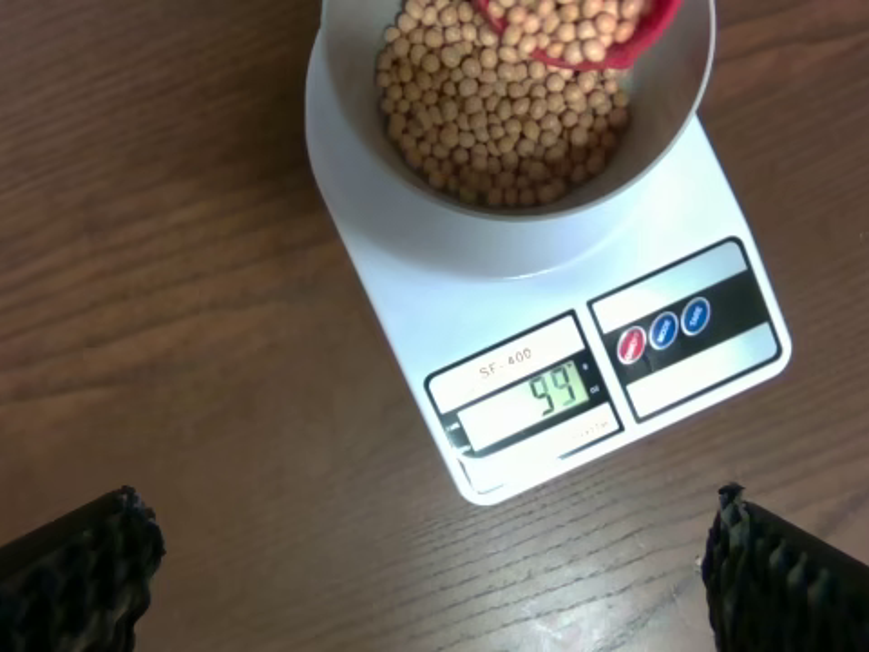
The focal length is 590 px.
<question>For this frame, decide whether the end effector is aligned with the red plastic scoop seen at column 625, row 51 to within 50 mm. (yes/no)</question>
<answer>no</answer>
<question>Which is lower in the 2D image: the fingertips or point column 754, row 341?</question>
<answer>the fingertips</answer>
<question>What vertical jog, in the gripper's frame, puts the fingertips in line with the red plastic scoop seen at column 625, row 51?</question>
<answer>69 mm up</answer>
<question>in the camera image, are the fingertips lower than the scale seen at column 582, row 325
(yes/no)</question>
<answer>yes</answer>
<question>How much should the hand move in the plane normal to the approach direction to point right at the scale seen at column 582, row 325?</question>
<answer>60 mm right; 33 mm down</answer>
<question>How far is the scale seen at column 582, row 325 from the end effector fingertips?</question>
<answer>160 mm</answer>
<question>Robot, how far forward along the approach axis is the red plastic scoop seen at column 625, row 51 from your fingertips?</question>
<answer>156 mm</answer>
